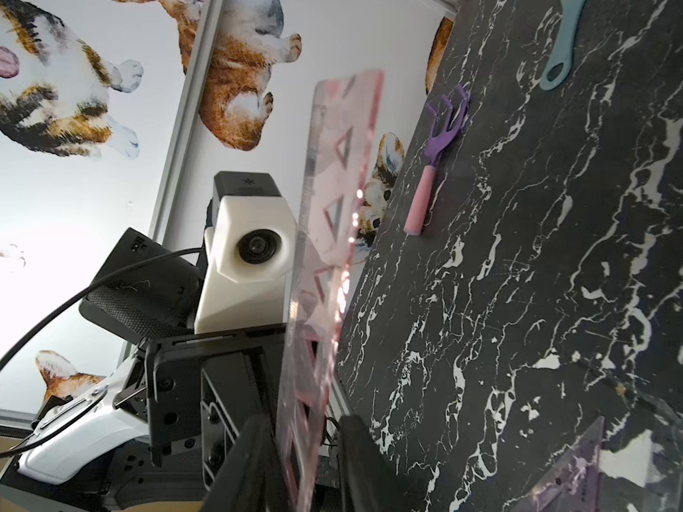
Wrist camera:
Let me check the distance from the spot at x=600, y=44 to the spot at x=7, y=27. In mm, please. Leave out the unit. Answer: 829
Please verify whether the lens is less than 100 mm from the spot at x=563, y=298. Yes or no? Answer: No
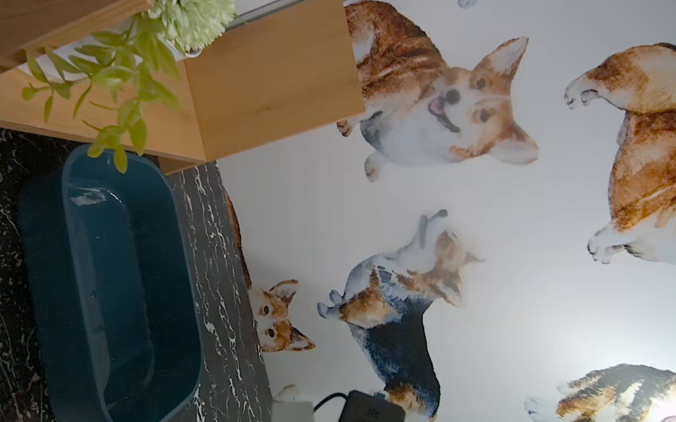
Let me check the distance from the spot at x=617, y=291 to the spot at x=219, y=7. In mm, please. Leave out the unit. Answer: 777
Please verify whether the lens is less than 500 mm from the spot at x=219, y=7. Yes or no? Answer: Yes
